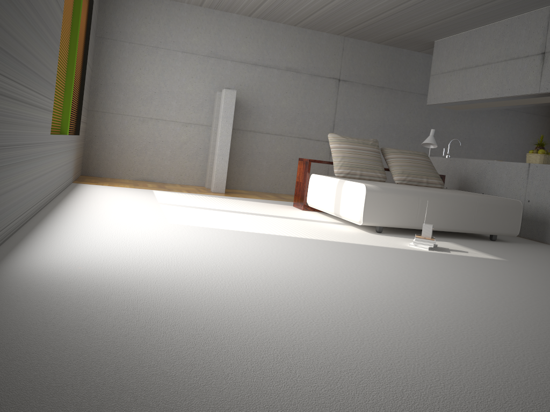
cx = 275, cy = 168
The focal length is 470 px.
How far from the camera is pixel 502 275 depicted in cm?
368

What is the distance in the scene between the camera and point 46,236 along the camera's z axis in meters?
3.18

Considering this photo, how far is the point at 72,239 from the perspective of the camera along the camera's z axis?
3170 mm

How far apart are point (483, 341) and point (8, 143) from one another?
2682 mm

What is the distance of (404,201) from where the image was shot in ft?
17.0

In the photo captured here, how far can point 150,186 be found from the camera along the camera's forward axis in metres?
7.40

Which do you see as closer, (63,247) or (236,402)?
(236,402)

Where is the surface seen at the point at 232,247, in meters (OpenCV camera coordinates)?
(-0.32, 0.59, 3.54)

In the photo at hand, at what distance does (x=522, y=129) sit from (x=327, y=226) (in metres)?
7.42

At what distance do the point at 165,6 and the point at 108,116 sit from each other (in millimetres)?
2124

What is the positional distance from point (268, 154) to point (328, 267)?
5709 mm

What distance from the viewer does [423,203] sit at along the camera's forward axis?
5258 mm

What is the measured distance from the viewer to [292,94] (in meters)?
8.93

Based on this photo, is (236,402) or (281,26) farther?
(281,26)

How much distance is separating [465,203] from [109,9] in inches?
247

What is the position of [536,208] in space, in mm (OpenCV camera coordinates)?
(3441, 531, 6239)

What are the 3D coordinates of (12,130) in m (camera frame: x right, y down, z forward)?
(-1.53, -0.22, 2.76)

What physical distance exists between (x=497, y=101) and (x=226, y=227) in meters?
5.17

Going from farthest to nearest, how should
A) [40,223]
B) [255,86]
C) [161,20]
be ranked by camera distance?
[255,86], [161,20], [40,223]

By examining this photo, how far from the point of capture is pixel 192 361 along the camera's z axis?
1.59m

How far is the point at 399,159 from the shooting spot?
673cm

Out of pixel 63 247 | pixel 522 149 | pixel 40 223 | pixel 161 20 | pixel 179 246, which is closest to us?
pixel 63 247

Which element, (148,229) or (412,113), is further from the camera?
(412,113)
